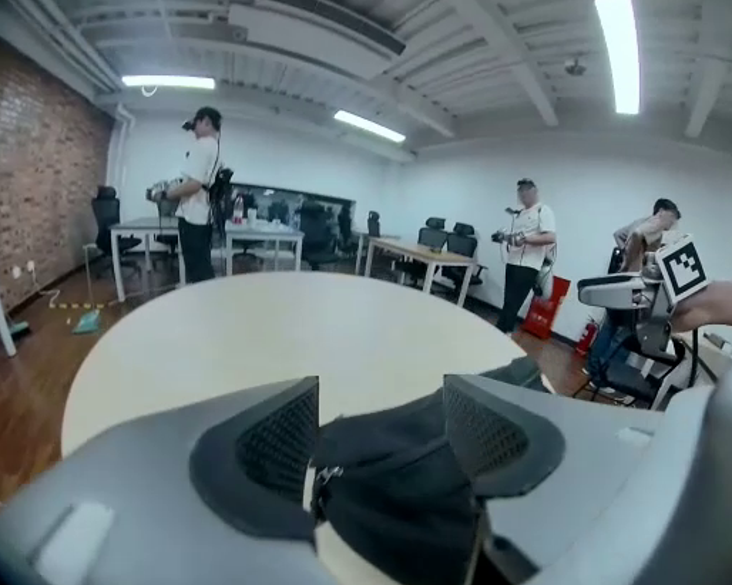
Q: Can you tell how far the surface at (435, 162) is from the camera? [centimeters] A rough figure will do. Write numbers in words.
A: Three hundred forty-eight centimetres
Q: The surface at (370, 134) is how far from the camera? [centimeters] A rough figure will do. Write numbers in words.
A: Three hundred forty-one centimetres
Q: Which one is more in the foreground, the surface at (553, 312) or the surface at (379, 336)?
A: The surface at (379, 336)
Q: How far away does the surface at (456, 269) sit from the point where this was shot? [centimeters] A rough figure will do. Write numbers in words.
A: Two hundred seventy-nine centimetres
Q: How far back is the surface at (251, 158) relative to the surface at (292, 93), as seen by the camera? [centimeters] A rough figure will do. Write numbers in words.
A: Fifty centimetres
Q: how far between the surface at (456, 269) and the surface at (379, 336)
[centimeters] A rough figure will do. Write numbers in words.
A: Two hundred sixty-three centimetres
